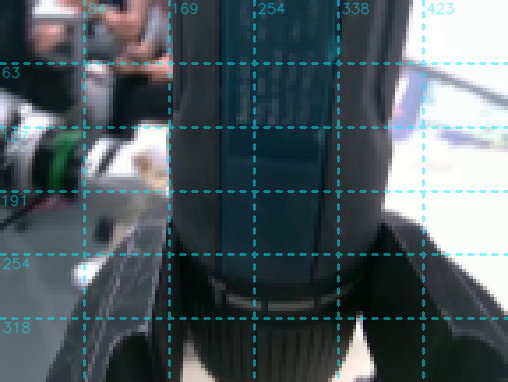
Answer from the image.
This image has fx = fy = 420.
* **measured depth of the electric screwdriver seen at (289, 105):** 59 millimetres
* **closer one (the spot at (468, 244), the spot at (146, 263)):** The spot at (146, 263)
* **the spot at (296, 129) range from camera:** 60 millimetres
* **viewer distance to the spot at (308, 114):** 59 millimetres
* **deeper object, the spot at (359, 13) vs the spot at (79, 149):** The spot at (79, 149)
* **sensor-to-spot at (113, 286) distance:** 63 millimetres
